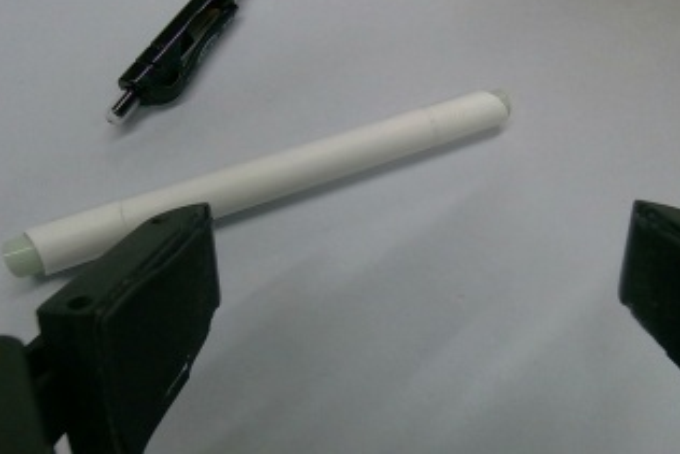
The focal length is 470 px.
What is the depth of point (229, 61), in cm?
16.2
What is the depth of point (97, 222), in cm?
12.1
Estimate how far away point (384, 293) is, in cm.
13.0
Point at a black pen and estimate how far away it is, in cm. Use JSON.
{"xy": [156, 76], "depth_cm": 14.5}
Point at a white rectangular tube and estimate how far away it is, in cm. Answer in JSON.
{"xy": [57, 244], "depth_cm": 11.7}
